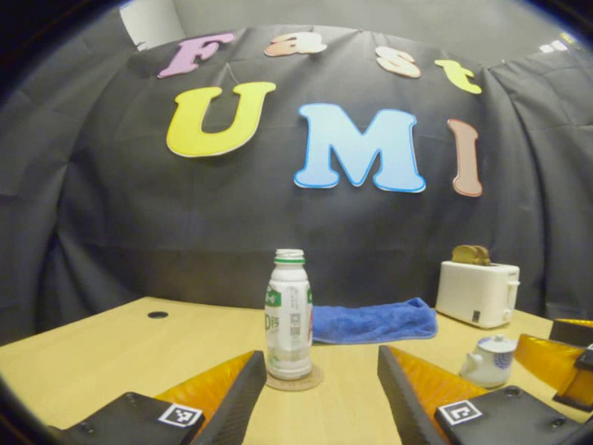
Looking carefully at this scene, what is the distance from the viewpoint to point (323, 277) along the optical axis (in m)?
0.594

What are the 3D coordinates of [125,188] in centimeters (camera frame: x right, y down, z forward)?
(-52.5, -13.2, 59.6)

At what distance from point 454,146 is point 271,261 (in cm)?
70.8

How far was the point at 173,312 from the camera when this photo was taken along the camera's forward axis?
510mm

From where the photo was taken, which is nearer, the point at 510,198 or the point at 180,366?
the point at 180,366

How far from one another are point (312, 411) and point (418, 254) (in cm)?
55.0

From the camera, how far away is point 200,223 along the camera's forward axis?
23.50 inches

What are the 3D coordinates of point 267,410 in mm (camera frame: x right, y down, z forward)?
(-39, 237, 191)

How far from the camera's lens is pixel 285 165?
1.998 ft

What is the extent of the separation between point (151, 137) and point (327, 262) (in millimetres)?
683

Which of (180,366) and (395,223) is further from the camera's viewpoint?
(395,223)

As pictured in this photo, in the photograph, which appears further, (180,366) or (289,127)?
(289,127)

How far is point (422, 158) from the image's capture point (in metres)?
0.625

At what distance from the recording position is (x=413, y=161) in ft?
2.011

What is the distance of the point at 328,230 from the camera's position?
59.9 centimetres

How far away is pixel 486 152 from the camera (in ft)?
2.118

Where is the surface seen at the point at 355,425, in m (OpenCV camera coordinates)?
(0.057, 0.235, 0.156)

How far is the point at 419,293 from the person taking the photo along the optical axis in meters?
0.603

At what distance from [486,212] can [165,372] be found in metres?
0.963

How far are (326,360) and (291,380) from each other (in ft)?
0.293

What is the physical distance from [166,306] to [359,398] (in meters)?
0.541
